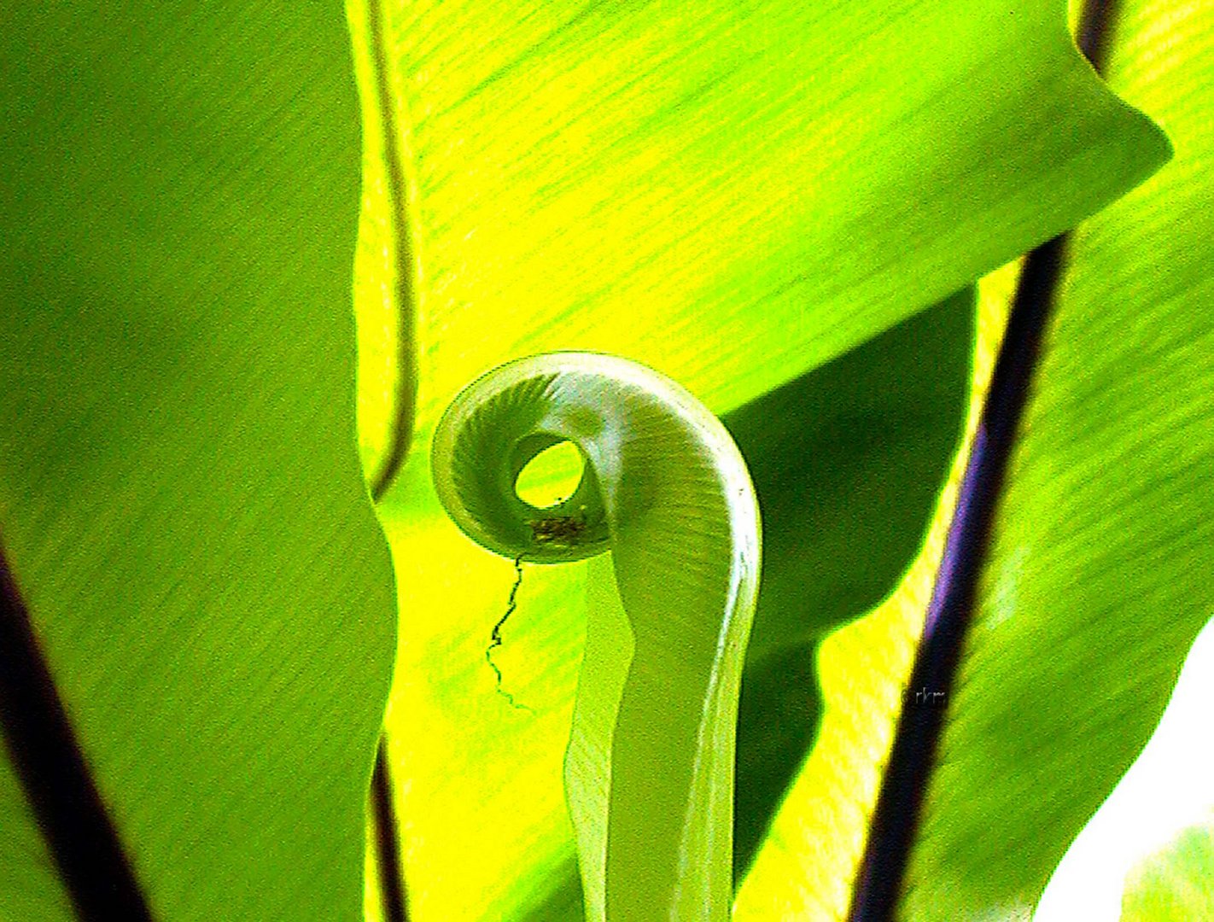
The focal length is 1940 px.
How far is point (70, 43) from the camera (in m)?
0.31
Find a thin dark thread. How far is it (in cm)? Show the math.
Location: (498, 634)
Edge pixels: (501, 697), (515, 557)
Span in pixels = √((515 - 501)² + (697 - 557)²) = 141 px
Physical span ≈ 2.5 cm
Depth = focal length × physical span / span in pixels = 1940 × 2.5 / 141 = 34.4 cm
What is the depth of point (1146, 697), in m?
0.39
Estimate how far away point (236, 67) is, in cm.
32.2
